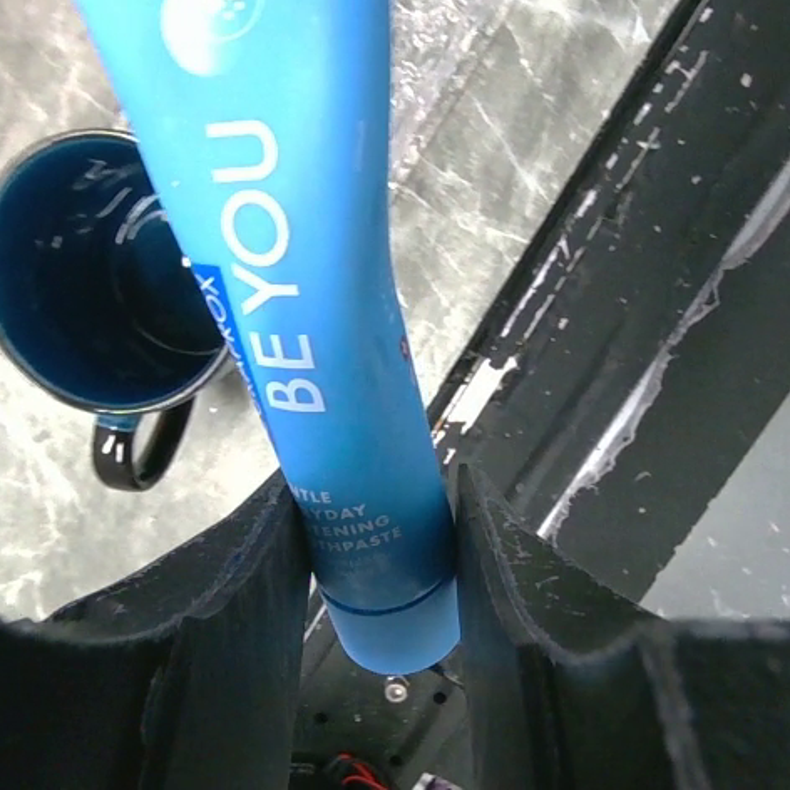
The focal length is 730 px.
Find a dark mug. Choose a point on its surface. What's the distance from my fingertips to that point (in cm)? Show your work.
Where the fingertips would meet: pixel (390, 477), depth ~ 14.9 cm
Dark mug: pixel (104, 328), depth ~ 28.0 cm
Ahead = object depth - fingertip depth = 28.0 - 14.9 = 13.1 cm
Right of the fingertips ~ -11.6 cm
Down from the fingertips ~ -4.2 cm
Total distance = sqrt(ahead**2 + right**2 + down**2) = sqrt(13.1**2 + (-11.6)**2 + (-4.2)**2) = 18.0 cm
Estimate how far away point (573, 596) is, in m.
0.082
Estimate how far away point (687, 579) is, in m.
0.320
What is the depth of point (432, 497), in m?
0.122
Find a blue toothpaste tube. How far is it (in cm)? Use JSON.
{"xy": [246, 66], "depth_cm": 8.3}
